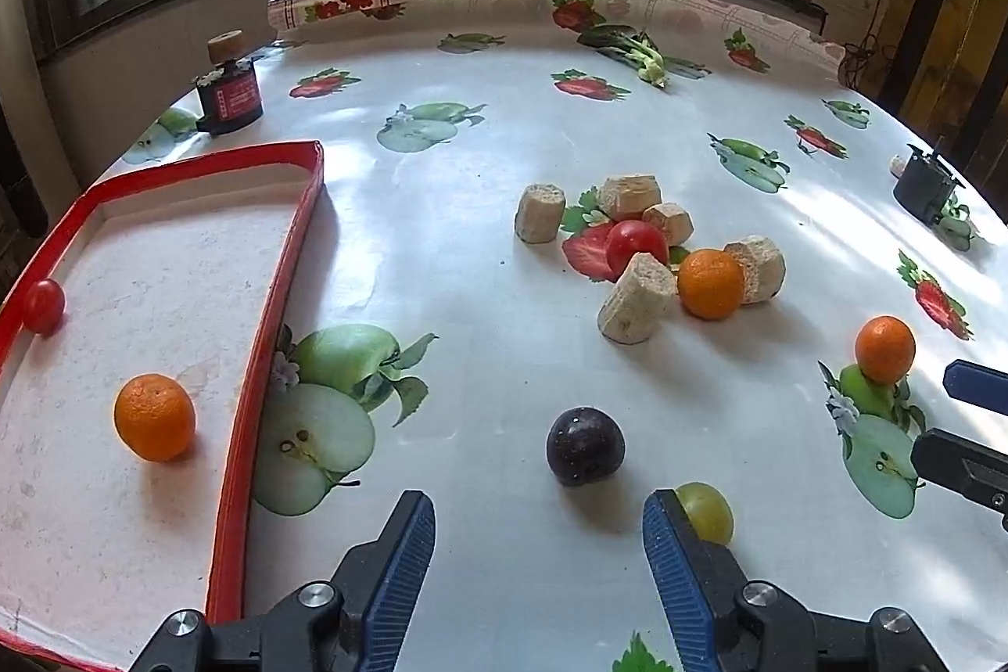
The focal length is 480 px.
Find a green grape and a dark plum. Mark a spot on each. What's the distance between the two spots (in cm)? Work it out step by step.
Green grape: pixel (707, 511), depth ≈ 15.0 cm
Dark plum: pixel (586, 447), depth ≈ 16.3 cm
Offset in the image plane ≈ 4.5 cm
Depth offset = 16.3 - 15.0 = 1.3 cm
Total distance = √(offset in the image plane² + depth offset²) = √(4.5² + 1.3²) = 4.7 cm
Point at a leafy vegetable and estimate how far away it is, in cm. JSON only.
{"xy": [633, 48], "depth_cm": 46.9}
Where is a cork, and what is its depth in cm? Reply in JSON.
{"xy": [227, 47], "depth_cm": 27.4}
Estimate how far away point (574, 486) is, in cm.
17.5
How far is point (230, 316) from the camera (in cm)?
20.1
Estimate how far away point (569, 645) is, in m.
0.14
